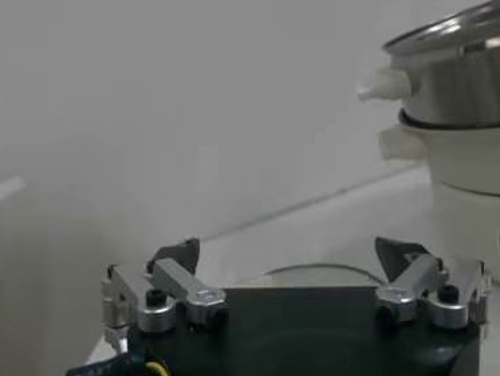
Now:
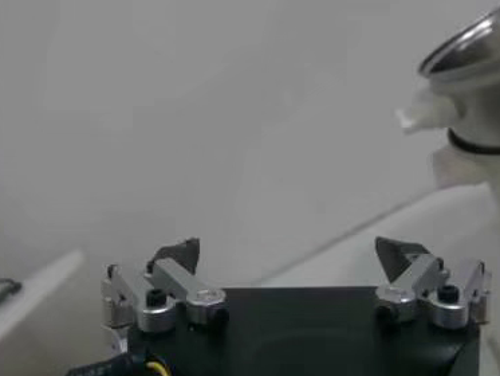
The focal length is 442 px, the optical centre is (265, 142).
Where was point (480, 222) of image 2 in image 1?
[415, 209]
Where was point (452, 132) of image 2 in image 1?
[403, 112]
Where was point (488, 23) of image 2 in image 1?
[455, 21]
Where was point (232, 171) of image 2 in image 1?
[189, 126]
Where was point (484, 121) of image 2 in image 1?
[433, 98]
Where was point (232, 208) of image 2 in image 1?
[183, 164]
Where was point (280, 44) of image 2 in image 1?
[259, 10]
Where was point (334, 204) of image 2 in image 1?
[283, 176]
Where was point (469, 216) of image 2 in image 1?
[407, 204]
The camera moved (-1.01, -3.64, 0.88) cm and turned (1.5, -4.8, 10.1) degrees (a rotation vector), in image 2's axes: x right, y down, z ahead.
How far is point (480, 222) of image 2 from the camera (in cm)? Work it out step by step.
Same point in image 1: (415, 209)
Lens distortion: small
Without the rotation = (415, 209) rotated by (-1.5, 4.8, -10.1) degrees = (469, 192)
Shift in y = 192 − 222 = -30 px
Pixels from centre = 192 − 142 = 50 px
Depth = (focal length × move down − pixels from centre × move ahead) / shift = (442 × (-3.64) − 50 × 0.88) / (-30) = (-1608.88 − 44) / (-30) = -1652.88 / (-30) = 55.1 cm
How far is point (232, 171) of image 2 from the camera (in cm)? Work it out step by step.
Same point in image 1: (189, 126)
Lens distortion: small
Without the rotation = (189, 126) rotated by (-1.5, 4.8, -10.1) degrees = (226, 148)
Shift in y = 148 − 171 = -23 px
Pixels from centre = 148 − 142 = 6 px
Depth = (focal length × move down − pixels from centre × move ahead) / shift = (442 × (-3.64) − 6 × 0.88) / (-23) = (-1608.88 − 5.28) / (-23) = -1614.16 / (-23) = 70.2 cm
